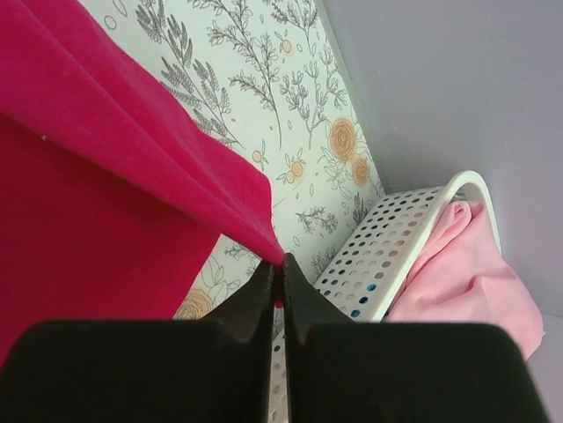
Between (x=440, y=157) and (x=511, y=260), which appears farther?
(x=511, y=260)

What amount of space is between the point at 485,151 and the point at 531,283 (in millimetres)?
181

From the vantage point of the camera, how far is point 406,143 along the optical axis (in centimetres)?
35.8

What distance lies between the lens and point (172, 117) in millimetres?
193

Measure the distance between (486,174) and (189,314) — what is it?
29.6 centimetres

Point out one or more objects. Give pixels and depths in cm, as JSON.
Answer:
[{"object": "white basket", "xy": [396, 247], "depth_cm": 26.3}]

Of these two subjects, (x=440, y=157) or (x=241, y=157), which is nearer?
(x=241, y=157)

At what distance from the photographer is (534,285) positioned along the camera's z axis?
0.386 meters

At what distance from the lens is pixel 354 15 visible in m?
0.301

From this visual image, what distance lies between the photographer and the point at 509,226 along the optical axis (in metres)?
0.355

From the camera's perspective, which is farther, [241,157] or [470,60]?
[470,60]

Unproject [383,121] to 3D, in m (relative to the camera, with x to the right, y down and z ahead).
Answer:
(0.105, -0.096, 0.353)

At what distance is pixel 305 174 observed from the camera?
289mm

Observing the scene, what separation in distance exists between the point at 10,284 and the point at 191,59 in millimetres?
159

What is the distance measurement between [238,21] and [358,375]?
0.252m

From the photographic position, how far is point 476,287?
287mm

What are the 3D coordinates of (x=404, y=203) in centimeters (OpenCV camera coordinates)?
(11.2, -1.1, 31.5)

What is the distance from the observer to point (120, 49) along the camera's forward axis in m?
0.180
